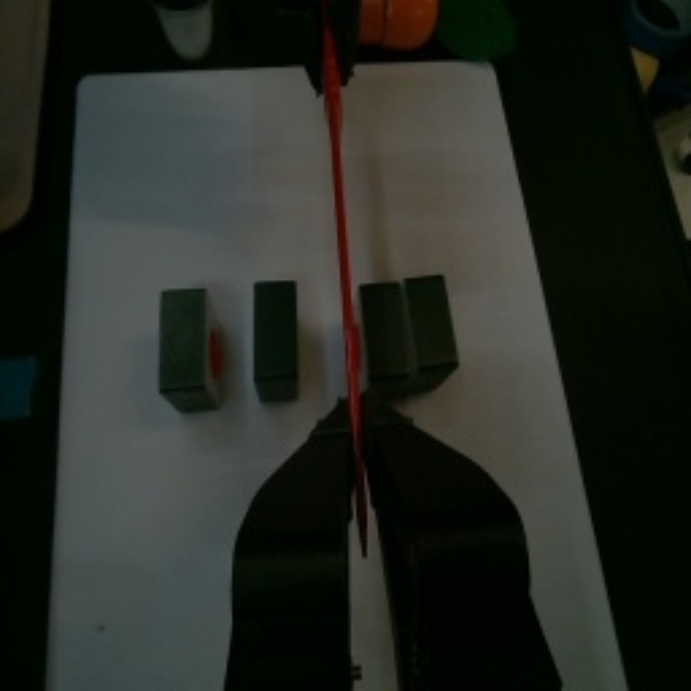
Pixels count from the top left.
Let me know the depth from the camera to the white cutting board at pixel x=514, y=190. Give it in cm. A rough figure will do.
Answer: It's 26 centimetres away.
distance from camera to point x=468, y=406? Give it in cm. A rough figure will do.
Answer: 22 centimetres or so.
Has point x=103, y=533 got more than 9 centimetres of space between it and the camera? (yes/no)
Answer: Yes
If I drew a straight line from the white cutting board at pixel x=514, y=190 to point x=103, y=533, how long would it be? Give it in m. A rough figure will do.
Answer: Close to 0.27 metres.
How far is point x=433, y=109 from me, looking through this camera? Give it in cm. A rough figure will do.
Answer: 27 centimetres or so.
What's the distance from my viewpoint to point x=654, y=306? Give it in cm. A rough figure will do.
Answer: Somewhere near 24 centimetres.
